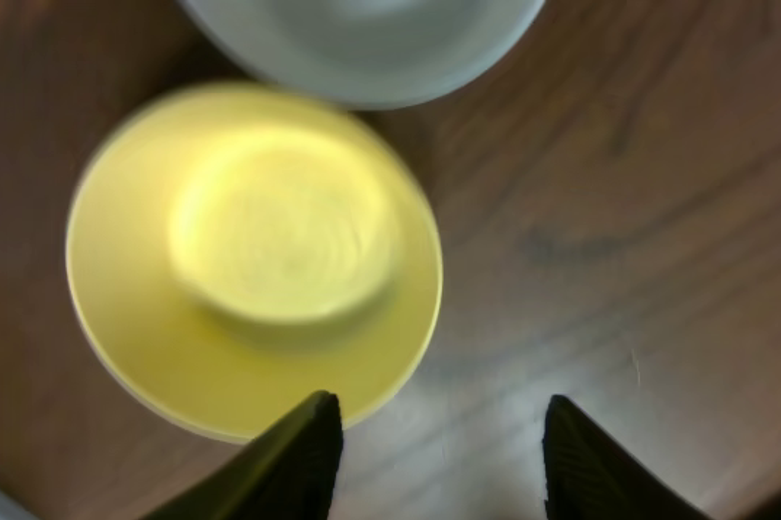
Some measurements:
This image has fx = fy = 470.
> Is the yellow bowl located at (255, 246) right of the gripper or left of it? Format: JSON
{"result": "left"}
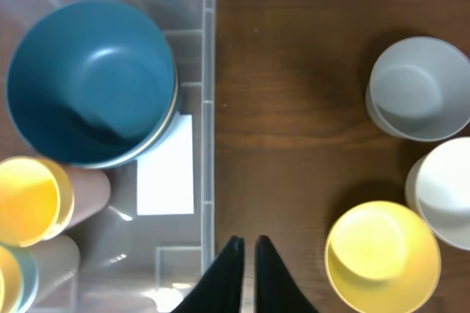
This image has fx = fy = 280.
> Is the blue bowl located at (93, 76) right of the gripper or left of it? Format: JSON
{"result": "left"}
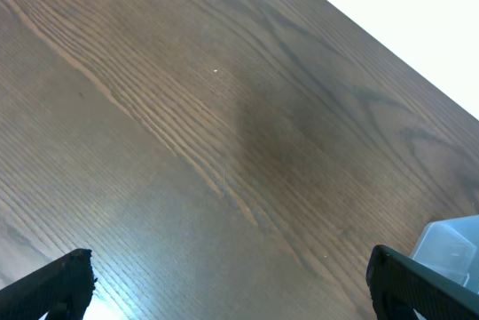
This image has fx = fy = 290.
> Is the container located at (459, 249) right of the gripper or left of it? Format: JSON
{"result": "right"}
